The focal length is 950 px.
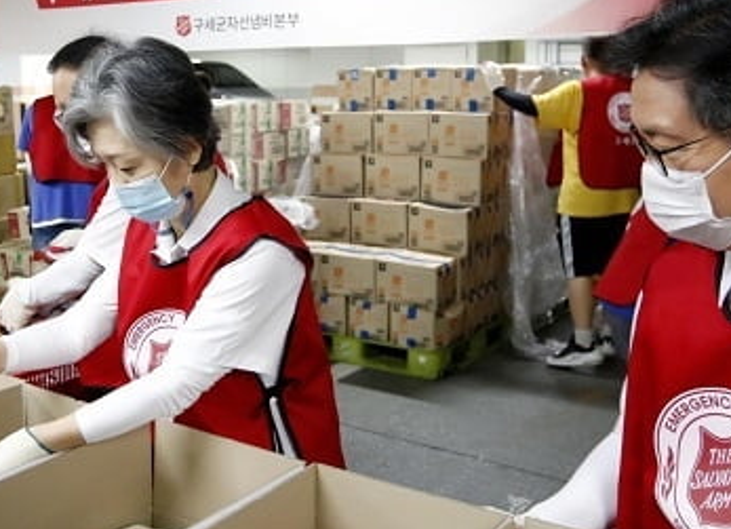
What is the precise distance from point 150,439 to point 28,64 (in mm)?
14050

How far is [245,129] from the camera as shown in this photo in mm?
5298

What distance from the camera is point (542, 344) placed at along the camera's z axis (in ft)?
17.8

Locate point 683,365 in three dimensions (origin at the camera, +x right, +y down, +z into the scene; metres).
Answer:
(0.37, 0.12, 1.17)

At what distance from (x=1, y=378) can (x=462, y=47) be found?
11.4m

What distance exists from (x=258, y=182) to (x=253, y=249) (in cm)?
392

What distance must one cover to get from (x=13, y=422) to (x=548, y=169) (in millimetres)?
4262

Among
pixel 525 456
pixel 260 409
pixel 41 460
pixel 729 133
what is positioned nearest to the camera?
pixel 729 133

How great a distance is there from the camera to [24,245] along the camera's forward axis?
5.68 m

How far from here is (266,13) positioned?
4.14 metres

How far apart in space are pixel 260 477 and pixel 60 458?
0.94 feet

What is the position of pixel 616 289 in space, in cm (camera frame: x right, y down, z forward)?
(79, 8, 317)

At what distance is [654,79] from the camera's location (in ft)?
3.70

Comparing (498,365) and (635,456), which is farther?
(498,365)

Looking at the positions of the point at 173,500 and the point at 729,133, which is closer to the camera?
the point at 729,133

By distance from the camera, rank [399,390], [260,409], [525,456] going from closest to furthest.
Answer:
[260,409]
[525,456]
[399,390]

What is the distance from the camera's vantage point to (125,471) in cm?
144

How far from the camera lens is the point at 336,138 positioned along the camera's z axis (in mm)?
5243

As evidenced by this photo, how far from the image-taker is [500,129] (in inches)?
203

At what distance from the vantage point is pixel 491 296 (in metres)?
5.33

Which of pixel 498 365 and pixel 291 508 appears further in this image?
pixel 498 365

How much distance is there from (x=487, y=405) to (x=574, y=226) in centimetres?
110

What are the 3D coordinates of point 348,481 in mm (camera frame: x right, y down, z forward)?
(-26, 290, 1297)
